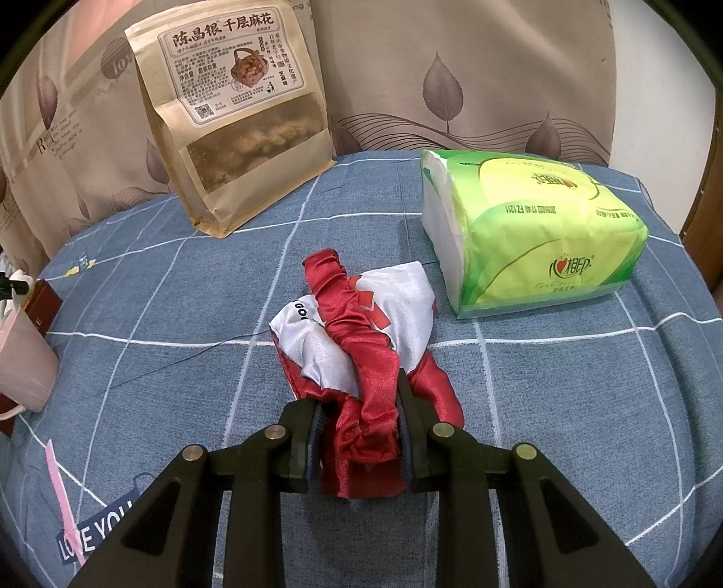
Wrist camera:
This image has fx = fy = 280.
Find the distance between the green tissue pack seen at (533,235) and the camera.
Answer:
About 105 mm
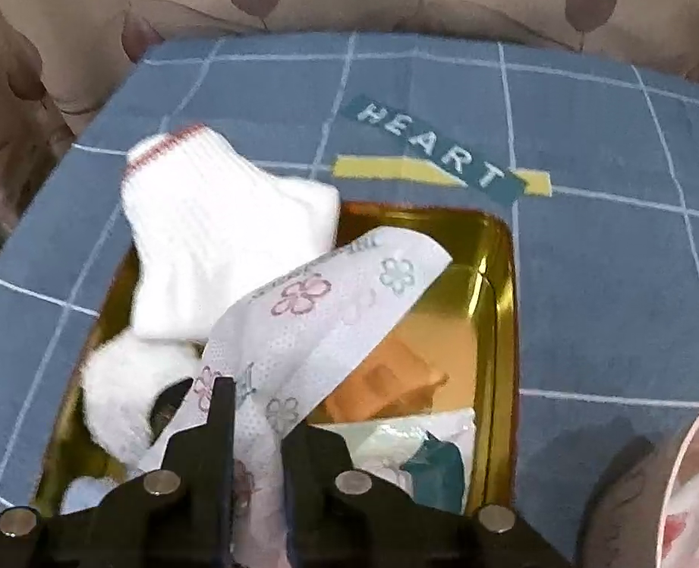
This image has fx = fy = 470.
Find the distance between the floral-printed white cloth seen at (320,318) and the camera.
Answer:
About 120 mm
